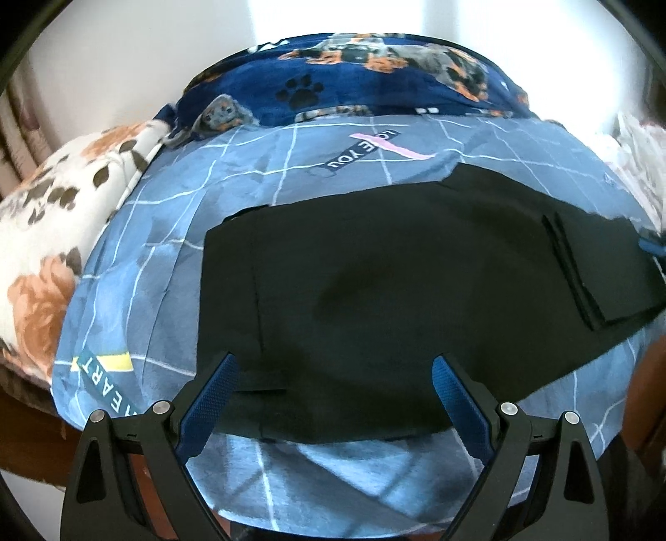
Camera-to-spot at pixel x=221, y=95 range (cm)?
Close to 35.6 centimetres.
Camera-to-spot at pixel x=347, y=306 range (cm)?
Close to 16.7 centimetres.
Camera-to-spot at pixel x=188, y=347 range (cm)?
Close to 17.3 centimetres.
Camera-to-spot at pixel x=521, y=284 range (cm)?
Close to 17.0 centimetres.
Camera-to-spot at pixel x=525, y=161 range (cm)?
Close to 30.0 centimetres.
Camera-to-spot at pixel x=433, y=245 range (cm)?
Close to 18.9 centimetres.
